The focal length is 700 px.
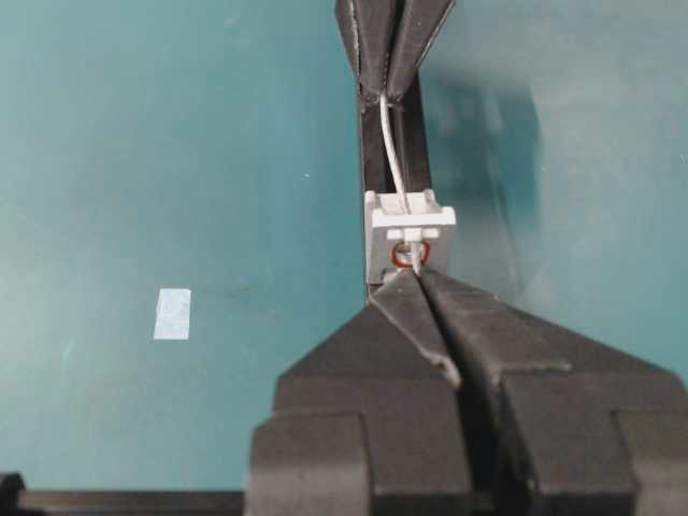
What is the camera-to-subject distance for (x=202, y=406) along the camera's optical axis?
204 mm

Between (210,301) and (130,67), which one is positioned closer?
(210,301)

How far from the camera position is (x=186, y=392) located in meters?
0.21

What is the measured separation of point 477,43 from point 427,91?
3.4 cm

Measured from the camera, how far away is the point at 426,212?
170 millimetres

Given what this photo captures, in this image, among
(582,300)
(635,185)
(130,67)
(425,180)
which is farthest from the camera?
(130,67)

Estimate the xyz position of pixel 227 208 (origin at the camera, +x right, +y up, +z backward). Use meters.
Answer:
(-0.039, 0.021, -0.241)

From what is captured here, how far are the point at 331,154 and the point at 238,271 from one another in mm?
57

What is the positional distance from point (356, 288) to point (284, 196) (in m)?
0.04

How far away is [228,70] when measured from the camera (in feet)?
0.90

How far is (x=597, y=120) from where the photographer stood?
0.26 metres

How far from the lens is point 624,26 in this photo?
0.28m

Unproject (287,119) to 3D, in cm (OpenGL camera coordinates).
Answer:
(-2.0, 5.5, -26.1)

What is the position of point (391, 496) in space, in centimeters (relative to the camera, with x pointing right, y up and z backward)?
(0.5, -2.2, -6.7)

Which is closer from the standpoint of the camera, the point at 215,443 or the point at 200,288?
the point at 215,443

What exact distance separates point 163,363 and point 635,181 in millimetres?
170

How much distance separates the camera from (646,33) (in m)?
0.28

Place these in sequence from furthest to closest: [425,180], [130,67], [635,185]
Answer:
[130,67] > [635,185] > [425,180]

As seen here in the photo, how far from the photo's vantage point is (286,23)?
0.29m

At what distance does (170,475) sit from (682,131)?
0.694 ft

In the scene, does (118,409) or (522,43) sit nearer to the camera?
(118,409)

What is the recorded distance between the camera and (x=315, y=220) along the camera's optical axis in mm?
237

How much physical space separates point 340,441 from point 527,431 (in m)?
0.02
